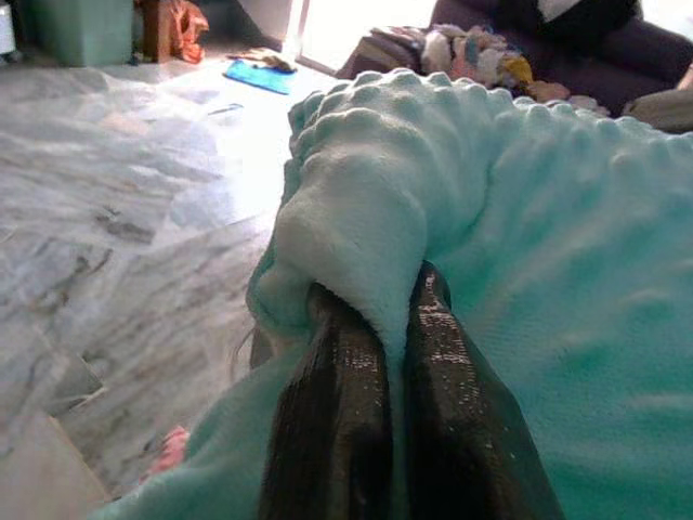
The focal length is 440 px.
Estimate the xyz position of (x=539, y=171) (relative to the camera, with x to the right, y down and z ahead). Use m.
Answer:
(0.059, -0.027, 0.135)

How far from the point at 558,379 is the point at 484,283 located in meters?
0.03

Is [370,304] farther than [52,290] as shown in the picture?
No

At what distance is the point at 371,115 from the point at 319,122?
0.02m

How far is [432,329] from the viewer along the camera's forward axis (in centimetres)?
7.1

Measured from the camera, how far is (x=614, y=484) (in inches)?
3.31

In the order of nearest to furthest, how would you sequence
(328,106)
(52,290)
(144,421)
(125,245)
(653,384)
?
1. (653,384)
2. (328,106)
3. (144,421)
4. (52,290)
5. (125,245)

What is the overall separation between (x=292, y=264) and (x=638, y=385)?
78 mm

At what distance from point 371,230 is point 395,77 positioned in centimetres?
9.6

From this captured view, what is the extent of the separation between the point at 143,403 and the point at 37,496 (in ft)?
0.70

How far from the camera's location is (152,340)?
1000 millimetres

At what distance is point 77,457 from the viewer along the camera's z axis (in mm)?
792

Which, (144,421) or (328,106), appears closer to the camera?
(328,106)

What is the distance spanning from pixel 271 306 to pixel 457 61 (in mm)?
1773

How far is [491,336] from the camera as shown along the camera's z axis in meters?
0.10

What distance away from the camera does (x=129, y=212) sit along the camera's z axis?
1.29 metres

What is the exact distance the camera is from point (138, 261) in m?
1.16

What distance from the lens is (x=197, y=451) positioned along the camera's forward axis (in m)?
0.10

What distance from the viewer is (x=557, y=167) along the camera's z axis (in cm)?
13.9

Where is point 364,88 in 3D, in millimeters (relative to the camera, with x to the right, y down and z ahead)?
(5, -57, 147)

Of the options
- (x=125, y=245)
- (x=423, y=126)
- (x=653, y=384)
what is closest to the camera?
(x=653, y=384)

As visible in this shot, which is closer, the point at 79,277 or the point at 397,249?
the point at 397,249

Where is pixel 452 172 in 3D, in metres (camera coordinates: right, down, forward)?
(0.027, -0.023, 0.116)
